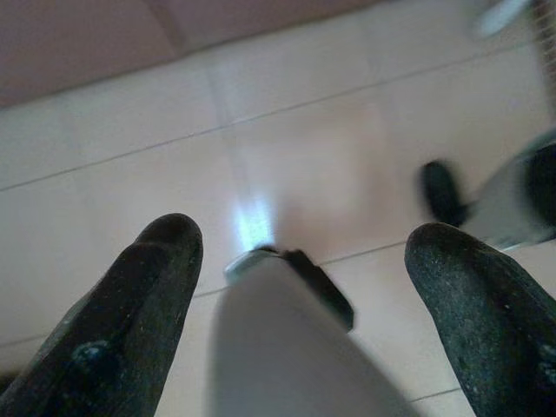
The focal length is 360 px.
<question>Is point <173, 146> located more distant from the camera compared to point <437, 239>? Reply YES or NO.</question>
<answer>YES</answer>
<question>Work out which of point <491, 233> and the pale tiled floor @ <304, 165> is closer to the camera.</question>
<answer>point <491, 233></answer>
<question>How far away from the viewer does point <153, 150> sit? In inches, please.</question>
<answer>26 in</answer>
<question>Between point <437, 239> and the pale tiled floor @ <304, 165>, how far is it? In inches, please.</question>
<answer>22 in</answer>
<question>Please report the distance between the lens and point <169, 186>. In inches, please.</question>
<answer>26 in</answer>
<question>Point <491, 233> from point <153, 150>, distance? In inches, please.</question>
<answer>22 in</answer>
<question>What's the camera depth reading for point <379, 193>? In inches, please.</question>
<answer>26 in</answer>
